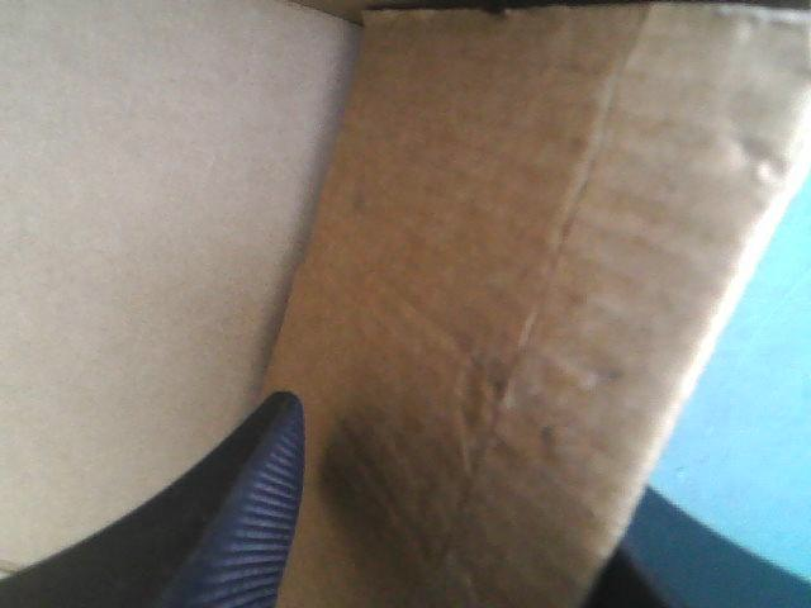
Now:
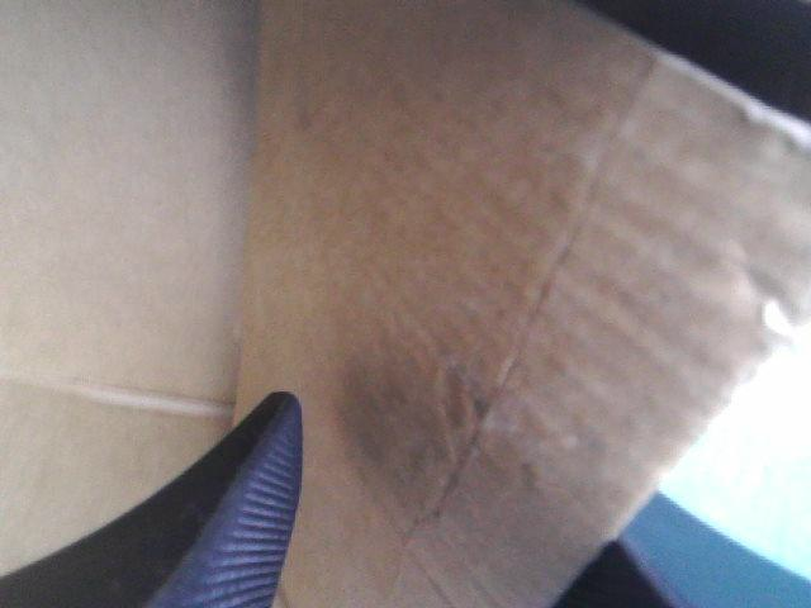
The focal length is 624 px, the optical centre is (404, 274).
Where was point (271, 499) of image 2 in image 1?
on the gripper
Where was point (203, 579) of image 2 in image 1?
on the gripper
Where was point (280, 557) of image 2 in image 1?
on the gripper
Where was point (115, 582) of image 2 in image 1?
on the gripper
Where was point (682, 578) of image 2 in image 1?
on the gripper
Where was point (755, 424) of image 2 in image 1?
out of view
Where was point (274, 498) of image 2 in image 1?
on the gripper
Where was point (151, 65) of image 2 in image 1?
out of view
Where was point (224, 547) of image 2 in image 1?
on the gripper
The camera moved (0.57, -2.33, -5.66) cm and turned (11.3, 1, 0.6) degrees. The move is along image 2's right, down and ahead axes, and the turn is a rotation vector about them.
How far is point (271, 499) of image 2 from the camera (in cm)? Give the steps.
Same point in image 1: it moves with the camera, so can't triangulate
Estimated depth ≈ 9.8 cm
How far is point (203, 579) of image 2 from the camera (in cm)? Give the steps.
Same point in image 1: it moves with the camera, so can't triangulate
Estimated depth ≈ 6.6 cm
